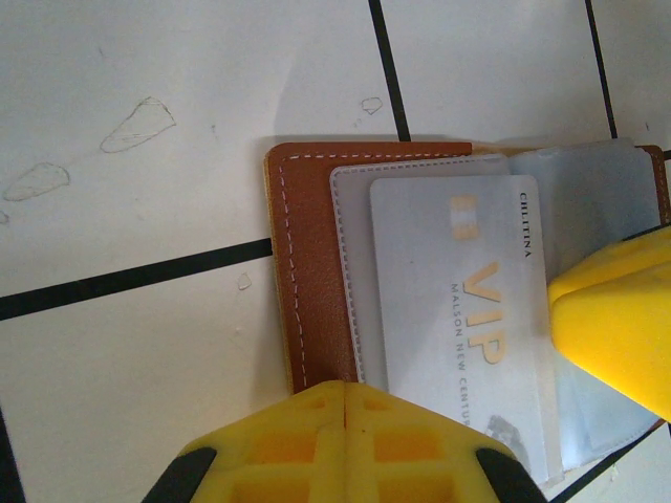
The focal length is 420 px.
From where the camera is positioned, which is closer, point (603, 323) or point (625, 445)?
point (603, 323)

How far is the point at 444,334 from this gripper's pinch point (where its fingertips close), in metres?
0.03

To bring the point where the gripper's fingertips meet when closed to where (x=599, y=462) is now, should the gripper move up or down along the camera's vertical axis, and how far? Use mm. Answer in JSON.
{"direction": "down", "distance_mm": 38}

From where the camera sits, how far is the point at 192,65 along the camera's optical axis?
0.09 metres

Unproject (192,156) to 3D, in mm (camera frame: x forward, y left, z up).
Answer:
(87, 30, 21)

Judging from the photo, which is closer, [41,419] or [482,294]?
[41,419]

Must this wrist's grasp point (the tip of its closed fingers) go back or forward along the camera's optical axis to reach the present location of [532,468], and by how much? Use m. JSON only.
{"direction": "forward", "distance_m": 0.021}

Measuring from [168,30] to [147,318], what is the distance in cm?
6.0

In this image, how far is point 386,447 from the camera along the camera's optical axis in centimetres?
7.0

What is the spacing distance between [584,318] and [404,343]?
0.148ft

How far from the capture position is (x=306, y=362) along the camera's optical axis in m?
0.09

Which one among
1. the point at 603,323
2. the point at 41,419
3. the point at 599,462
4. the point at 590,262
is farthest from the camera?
the point at 599,462

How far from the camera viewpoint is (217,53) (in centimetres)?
9.1

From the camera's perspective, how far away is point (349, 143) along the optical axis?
0.10 metres

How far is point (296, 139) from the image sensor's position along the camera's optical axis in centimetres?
9.8

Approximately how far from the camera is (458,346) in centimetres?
10.5

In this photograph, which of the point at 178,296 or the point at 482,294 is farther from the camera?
the point at 482,294

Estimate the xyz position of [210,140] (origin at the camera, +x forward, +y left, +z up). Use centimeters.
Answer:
(8.9, 2.7, 2.4)

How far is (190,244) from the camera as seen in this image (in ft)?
0.28

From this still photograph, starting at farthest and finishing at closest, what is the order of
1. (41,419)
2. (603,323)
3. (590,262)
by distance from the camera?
(590,262) > (603,323) > (41,419)

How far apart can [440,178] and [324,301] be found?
0.04 m

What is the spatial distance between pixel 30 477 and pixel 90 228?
4.5cm

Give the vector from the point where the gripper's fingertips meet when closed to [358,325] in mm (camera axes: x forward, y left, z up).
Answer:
(1, -4, 18)

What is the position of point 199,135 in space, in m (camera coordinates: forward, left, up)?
(0.088, 0.029, 0.025)

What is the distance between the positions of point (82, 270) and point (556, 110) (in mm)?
150

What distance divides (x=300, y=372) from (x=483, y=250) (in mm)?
57

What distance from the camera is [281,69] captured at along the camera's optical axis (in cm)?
9.7
